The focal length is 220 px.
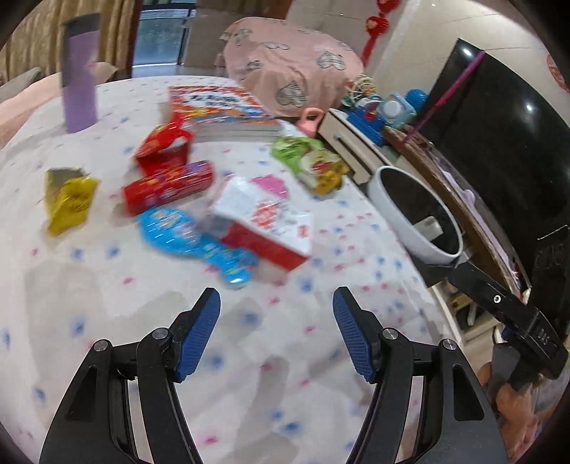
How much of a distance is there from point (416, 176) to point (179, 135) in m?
1.041

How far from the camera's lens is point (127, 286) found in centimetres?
13.6

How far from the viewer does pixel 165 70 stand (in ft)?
7.074

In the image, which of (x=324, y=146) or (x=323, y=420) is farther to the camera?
(x=324, y=146)

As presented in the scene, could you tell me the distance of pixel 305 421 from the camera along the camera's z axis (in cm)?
11.1

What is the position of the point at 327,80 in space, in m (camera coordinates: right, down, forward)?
(0.356, -1.021, 1.168)

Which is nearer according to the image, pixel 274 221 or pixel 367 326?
pixel 367 326

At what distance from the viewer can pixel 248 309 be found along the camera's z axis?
0.156 metres

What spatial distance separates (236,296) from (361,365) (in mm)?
110

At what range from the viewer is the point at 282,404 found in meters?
0.117

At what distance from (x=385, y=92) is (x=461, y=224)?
1126mm

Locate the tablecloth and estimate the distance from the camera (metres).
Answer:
(106, 286), 0.128 metres

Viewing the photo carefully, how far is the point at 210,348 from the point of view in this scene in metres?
0.130

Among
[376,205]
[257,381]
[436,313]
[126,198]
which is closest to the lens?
[257,381]

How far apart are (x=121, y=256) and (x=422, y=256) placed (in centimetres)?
34.1

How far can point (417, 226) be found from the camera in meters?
0.363

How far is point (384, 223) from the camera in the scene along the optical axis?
0.265 metres

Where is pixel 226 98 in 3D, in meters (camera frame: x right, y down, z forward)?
(-0.083, -0.238, 0.328)
